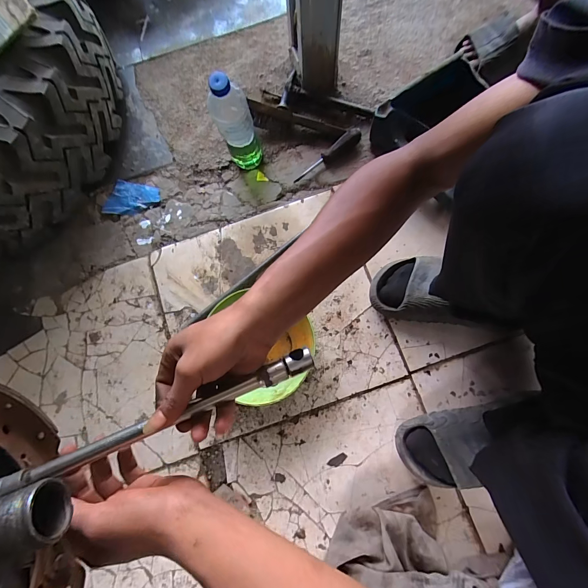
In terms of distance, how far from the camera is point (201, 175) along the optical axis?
713 mm

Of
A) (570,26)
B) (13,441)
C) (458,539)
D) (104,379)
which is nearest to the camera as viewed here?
(570,26)

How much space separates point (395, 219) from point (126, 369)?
55.3 centimetres

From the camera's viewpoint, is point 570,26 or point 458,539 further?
point 458,539

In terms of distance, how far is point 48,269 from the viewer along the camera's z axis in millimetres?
674

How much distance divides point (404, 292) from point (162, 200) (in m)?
0.54

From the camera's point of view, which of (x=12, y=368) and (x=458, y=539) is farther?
(x=12, y=368)

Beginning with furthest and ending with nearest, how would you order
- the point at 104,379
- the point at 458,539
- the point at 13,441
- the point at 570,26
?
the point at 104,379 > the point at 458,539 > the point at 13,441 > the point at 570,26

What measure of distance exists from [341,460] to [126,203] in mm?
675

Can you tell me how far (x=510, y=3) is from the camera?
25.84 inches

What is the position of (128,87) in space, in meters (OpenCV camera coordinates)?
(-0.394, -0.491, 0.763)

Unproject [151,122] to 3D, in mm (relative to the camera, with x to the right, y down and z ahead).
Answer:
(-326, -392, 735)

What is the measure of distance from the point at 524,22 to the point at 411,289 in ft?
1.72

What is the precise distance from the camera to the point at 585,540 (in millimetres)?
186

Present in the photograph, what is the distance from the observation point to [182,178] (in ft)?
2.33

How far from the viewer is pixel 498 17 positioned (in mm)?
663

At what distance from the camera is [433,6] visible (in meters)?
0.67

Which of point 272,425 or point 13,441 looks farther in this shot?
point 272,425

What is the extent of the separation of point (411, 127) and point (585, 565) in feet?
2.12

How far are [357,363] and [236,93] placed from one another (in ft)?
1.65

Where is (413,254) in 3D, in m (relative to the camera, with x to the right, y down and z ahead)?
(0.234, -0.078, 0.627)

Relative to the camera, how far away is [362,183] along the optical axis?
0.33 metres

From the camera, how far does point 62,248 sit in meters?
0.68
